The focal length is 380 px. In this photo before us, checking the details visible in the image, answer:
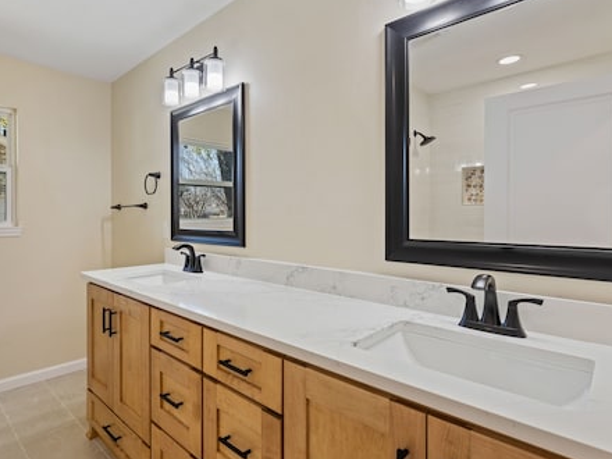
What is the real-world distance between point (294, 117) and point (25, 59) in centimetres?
223

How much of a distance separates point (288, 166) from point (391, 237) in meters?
0.61

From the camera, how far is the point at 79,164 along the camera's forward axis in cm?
286

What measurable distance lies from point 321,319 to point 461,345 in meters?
0.40

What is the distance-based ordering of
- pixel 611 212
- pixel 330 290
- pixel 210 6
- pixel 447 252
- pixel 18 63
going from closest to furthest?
1. pixel 611 212
2. pixel 447 252
3. pixel 330 290
4. pixel 210 6
5. pixel 18 63

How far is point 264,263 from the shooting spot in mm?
1850

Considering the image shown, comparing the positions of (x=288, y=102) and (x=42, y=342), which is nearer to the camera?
(x=288, y=102)

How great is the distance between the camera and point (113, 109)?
3032 mm

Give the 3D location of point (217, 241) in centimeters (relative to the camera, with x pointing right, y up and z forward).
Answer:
(-51, -7, 212)

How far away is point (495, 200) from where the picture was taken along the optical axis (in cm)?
126

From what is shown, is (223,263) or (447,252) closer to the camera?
(447,252)

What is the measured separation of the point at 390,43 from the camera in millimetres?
1406

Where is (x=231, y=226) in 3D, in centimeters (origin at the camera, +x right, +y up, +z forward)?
(-42, 2, 204)

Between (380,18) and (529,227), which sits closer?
(529,227)

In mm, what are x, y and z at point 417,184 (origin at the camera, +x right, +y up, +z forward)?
(388, 164, 1394)

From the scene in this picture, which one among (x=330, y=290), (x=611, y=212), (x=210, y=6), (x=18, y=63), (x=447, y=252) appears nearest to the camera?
(x=611, y=212)

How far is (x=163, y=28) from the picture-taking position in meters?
2.21

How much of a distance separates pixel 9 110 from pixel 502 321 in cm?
321

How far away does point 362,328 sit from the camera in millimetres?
1150

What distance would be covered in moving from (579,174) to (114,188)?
307 centimetres

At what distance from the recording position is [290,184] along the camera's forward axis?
1.77 meters

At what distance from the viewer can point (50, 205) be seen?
270cm

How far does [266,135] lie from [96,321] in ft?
4.36
